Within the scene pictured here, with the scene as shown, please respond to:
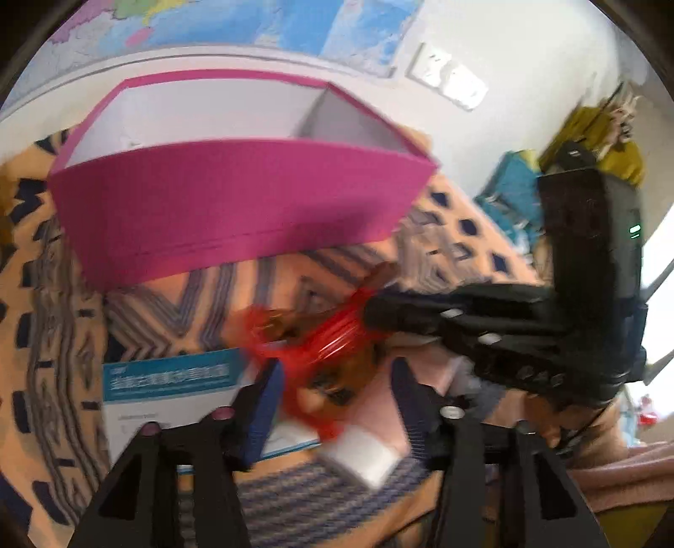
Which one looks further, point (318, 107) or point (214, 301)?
point (318, 107)

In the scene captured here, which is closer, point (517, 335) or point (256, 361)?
point (517, 335)

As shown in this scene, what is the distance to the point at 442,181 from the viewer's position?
0.467 m

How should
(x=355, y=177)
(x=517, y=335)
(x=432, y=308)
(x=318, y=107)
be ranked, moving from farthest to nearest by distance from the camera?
1. (x=318, y=107)
2. (x=355, y=177)
3. (x=432, y=308)
4. (x=517, y=335)

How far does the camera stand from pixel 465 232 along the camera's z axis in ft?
1.193

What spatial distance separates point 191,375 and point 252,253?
10.8cm

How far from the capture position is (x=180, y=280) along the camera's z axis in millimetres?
164

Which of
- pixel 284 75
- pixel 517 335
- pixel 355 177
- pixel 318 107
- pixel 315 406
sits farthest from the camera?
pixel 318 107

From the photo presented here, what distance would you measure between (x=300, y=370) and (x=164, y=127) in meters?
0.341

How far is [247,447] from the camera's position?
67mm

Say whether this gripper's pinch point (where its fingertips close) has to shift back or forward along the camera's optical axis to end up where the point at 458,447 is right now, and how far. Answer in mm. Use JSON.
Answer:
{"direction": "back", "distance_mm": 74}

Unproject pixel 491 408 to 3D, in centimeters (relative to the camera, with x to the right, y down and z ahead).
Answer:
(13.8, 10.1, 18.8)

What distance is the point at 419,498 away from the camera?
0.127m

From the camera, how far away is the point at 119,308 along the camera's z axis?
0.429ft

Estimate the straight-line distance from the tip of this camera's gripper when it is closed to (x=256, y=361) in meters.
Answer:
0.044

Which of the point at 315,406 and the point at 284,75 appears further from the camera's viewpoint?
the point at 284,75

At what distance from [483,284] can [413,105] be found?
45.6 centimetres

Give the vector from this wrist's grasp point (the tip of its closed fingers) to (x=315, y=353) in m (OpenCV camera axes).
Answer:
(-0.012, -0.004, 0.005)

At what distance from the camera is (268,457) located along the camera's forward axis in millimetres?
108

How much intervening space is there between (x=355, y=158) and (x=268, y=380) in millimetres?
143

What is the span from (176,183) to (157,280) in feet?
0.269

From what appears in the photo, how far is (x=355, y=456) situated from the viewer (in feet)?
0.372

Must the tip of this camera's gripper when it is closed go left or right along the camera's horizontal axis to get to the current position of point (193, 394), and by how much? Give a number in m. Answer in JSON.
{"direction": "left", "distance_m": 0.074}

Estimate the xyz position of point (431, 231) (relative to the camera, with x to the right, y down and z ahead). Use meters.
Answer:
(0.124, -0.085, 0.320)

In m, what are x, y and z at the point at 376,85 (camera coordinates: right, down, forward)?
(0.068, -0.372, 0.344)

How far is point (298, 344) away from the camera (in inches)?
5.58

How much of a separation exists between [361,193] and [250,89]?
23.7 cm
